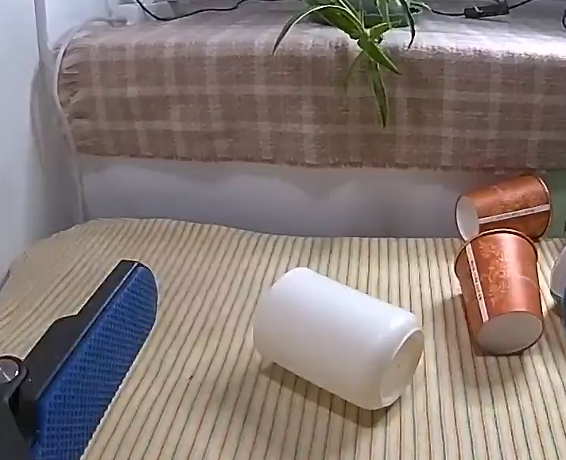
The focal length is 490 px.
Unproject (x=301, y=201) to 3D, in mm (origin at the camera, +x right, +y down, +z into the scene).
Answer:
(21, -32, 553)

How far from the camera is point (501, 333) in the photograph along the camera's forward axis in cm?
33.0

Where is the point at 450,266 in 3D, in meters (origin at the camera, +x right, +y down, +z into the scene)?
(0.159, 0.038, 0.455)

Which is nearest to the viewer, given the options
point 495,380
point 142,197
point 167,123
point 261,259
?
point 495,380

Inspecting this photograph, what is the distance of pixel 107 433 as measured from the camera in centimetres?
30.2

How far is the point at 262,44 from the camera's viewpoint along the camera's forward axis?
1.549 feet

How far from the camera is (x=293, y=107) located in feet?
1.623

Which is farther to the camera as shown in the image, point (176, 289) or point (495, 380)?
point (176, 289)

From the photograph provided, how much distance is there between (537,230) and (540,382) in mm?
198

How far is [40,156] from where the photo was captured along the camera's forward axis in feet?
1.797

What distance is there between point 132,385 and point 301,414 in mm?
125

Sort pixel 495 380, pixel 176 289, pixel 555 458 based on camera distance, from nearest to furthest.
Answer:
pixel 555 458
pixel 495 380
pixel 176 289

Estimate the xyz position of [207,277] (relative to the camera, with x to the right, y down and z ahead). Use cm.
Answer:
(-7.1, 4.6, 46.2)

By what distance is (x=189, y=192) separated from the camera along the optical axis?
570 millimetres

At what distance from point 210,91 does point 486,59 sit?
288mm

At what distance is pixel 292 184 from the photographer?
54.5 centimetres

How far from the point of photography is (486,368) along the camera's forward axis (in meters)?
0.338

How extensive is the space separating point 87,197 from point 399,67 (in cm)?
41.7

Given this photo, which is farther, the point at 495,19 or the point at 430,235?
the point at 495,19

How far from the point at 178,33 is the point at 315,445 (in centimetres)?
45.1

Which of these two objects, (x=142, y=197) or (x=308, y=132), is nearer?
(x=308, y=132)

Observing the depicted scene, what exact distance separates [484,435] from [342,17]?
13.91 inches

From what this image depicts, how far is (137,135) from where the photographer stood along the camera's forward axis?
543mm
